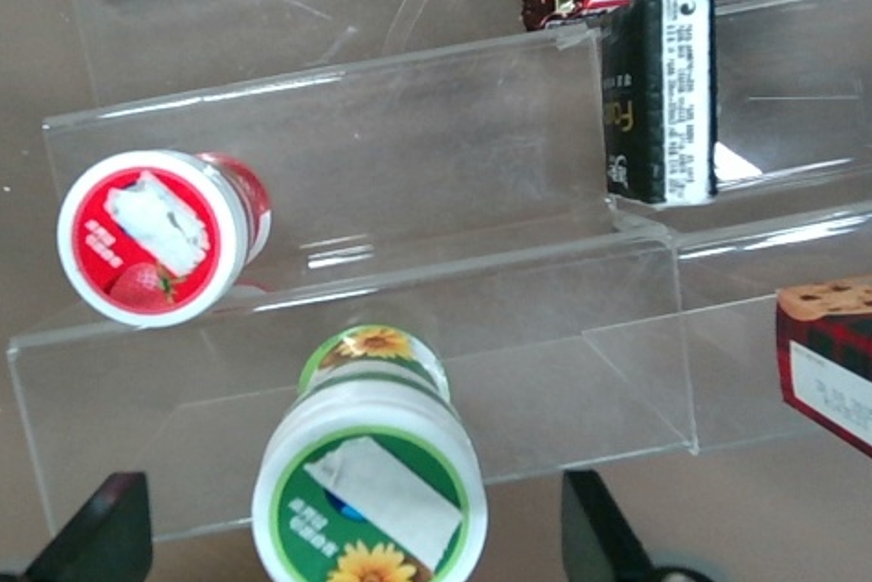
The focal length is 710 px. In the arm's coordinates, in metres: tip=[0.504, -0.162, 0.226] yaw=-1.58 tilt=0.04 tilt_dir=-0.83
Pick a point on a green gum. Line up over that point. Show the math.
Green gum: at (368, 500)
Going straight down, the gripper lands at: (359, 475)
Gap right in the picture ≈ 0.002 m
Gap up in the picture ≈ -0.006 m
Picture right, in the arm's axes = (cos(yaw), sin(yaw)) = (cos(-1.58), sin(-1.58)) = (-0.009, -1.000)
Picture up, in the arm's axes = (-sin(yaw), cos(yaw)) = (1.000, -0.009)
Move = gap right * picture right + gap up * picture up = 0.002 * (-0.009, -1.000) + (-0.006) * (1.000, -0.009) = (-0.006, -0.002) m
Goal = tip + move = (0.504, -0.162) + (-0.006, -0.002) = (0.498, -0.164) m
Distance to move = sqrt((-0.006)^2 + (-0.002)^2) = 0.006 m
Lined up before moving (within 0.02 m)? 0.006 < 0.02, so yes
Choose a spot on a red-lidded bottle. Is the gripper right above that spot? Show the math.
Red-lidded bottle: at (158, 237)
Going straight down, the gripper lands at: (359, 475)
Gap right in the picture ≈ -0.060 m
Gap up in the picture ≈ 0.047 m
Picture right, in the arm's axes = (cos(yaw), sin(yaw)) = (cos(-1.58), sin(-1.58)) = (-0.009, -1.000)
Picture up, in the arm's axes = (-sin(yaw), cos(yaw)) = (1.000, -0.009)
Move = gap right * picture right + gap up * picture up = -0.060 * (-0.009, -1.000) + 0.047 * (1.000, -0.009) = (0.048, 0.060) m
Goal = tip + move = (0.504, -0.162) + (0.048, 0.060) = (0.552, -0.102) m
Distance to move = sqrt(0.048^2 + 0.060^2) = 0.077 m
Lined up (within 0.02 m)? 0.077 >= 0.02, so no
